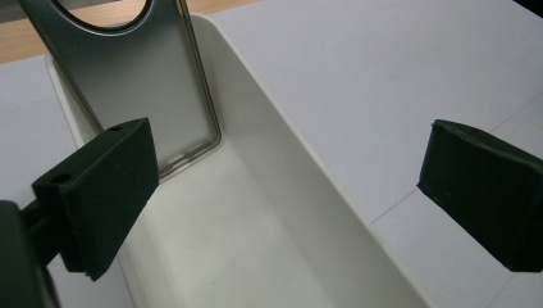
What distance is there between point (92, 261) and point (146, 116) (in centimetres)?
14.8

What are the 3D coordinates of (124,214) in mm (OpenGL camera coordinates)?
(-39, -16, -73)

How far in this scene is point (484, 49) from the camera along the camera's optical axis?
0.383 metres

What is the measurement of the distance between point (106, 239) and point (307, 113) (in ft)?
0.759

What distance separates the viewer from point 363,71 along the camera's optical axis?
32.2 cm

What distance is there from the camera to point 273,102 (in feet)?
0.498

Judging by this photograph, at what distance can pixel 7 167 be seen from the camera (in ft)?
0.679

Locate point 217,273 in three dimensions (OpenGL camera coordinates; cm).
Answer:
(-3.7, -8.1, -18.7)

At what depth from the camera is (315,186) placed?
14.6 cm

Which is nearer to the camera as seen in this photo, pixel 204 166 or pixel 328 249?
pixel 328 249

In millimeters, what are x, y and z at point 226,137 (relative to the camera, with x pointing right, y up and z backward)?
(-39, 14, -237)

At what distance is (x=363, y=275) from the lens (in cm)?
14.1

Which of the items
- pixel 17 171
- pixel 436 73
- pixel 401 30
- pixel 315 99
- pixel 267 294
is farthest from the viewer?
pixel 401 30

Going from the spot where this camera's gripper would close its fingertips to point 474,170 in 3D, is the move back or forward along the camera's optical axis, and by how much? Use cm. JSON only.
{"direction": "back", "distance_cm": 3.5}

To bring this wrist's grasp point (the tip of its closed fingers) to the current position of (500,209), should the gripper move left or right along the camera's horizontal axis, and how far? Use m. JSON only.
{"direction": "right", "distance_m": 0.051}

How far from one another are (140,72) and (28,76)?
0.162 m

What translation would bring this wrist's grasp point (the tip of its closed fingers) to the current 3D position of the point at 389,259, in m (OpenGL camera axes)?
(0.045, -0.049, -0.009)

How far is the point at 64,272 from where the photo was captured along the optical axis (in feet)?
0.578

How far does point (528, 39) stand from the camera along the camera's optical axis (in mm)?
413

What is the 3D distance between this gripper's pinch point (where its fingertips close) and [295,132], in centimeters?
3.7

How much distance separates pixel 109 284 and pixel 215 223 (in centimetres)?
7.6

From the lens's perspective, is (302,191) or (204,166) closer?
(302,191)

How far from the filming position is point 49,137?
0.736 ft

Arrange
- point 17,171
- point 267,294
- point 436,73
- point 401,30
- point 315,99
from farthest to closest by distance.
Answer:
1. point 401,30
2. point 436,73
3. point 315,99
4. point 17,171
5. point 267,294

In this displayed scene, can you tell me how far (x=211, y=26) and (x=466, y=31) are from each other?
40.4 centimetres

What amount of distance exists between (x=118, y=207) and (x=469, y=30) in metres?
0.508
